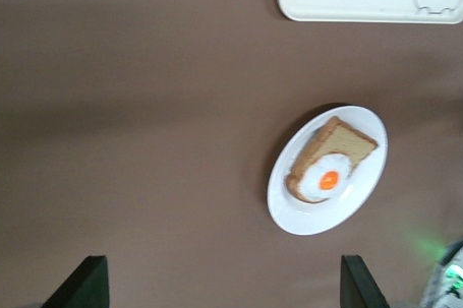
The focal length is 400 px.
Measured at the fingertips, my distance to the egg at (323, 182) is 45 centimeters.
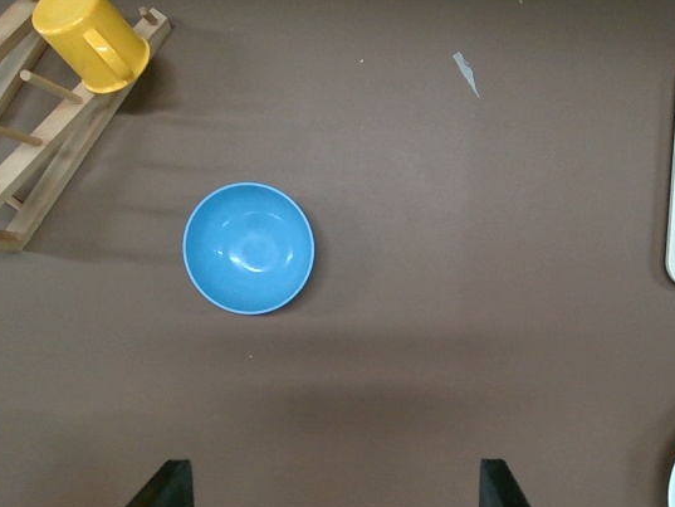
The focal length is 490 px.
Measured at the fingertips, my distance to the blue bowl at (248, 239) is 41 centimeters.
